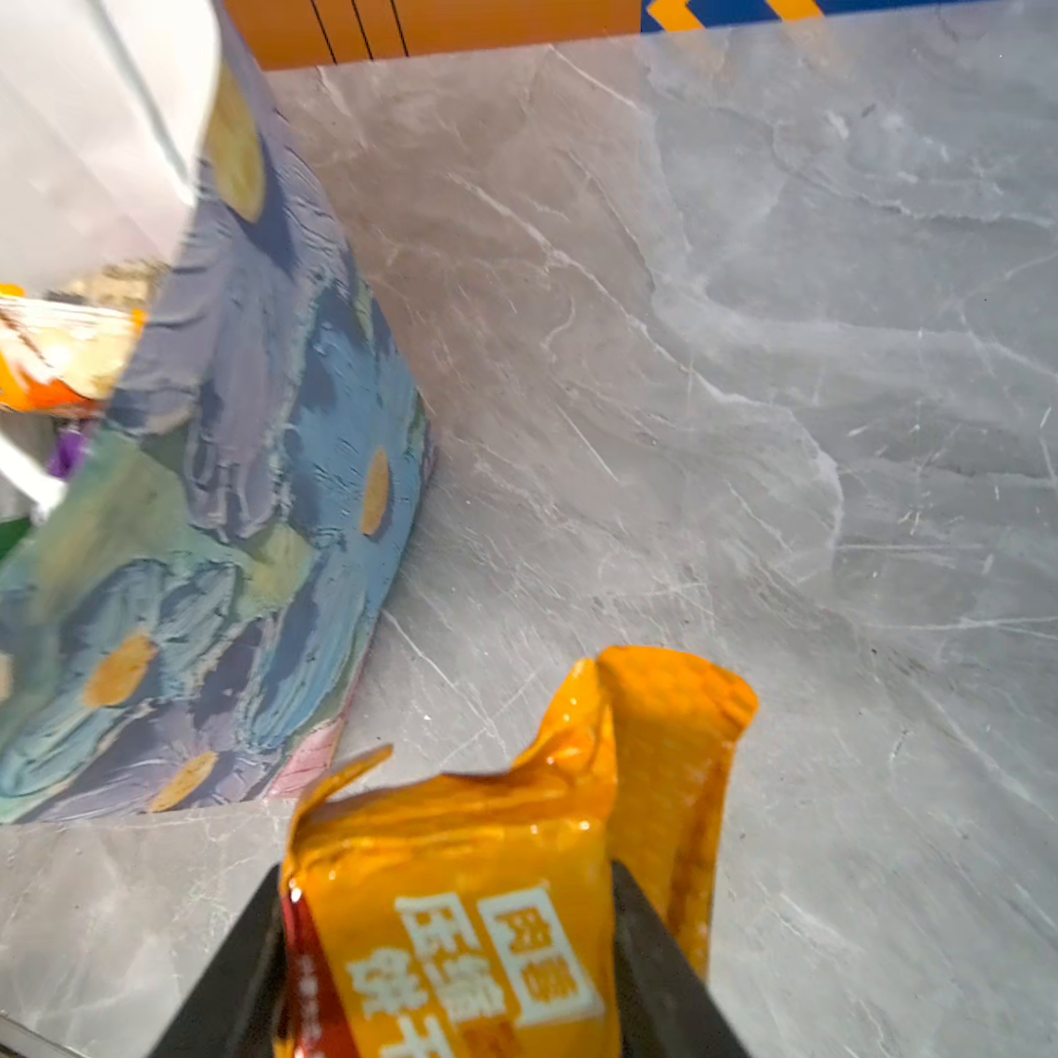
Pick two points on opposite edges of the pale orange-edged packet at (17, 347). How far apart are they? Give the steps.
Actual span ~ 3.1 cm
Edge pixels: (6, 407), (28, 298)
Apparent span = sqrt((28 - 6)**2 + (407 - 298)**2) = 111 px
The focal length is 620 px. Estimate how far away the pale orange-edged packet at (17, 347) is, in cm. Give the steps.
Distance from the camera = focal length * actual span / apparent span = 620 * 3.1 / 111 = 17.3 cm
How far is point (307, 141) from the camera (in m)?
0.539
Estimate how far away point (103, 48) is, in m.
0.198
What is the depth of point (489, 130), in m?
0.488
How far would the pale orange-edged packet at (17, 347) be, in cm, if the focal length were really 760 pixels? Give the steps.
Distance from the camera = focal length * actual span / apparent span = 760 * 3.1 / 111 = 21.2 cm
